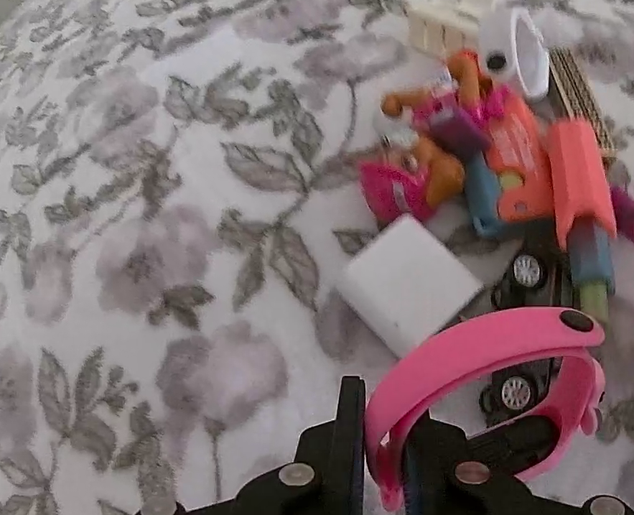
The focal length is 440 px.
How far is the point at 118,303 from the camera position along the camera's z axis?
0.219 m

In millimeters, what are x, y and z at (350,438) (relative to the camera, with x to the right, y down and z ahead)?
(6, 38, 87)

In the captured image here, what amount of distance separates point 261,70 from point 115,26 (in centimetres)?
21.7

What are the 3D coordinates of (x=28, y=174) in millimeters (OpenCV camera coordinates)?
(-232, -67, 293)

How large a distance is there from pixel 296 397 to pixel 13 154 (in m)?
0.331

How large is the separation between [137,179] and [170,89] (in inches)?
2.89

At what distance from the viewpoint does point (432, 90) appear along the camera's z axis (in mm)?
207

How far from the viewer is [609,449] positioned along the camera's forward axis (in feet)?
0.451

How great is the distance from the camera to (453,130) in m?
0.171

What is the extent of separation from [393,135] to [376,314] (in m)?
0.075

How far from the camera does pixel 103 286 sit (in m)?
0.226

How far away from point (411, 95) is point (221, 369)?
0.151 metres

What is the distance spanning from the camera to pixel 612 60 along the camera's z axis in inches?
8.44

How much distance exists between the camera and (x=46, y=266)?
0.246m

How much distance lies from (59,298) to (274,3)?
10.25 inches

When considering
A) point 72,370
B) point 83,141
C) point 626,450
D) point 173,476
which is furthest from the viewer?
point 83,141

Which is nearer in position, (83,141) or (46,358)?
(46,358)

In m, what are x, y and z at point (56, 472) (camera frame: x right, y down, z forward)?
(-0.146, 0.112, 0.188)

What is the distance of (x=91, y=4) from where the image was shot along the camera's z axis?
414mm

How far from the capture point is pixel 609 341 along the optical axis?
0.156 metres

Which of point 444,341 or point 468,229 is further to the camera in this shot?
point 468,229

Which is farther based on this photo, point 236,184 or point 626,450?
point 236,184

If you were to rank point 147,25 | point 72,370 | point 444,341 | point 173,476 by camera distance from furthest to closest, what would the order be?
1. point 147,25
2. point 72,370
3. point 173,476
4. point 444,341
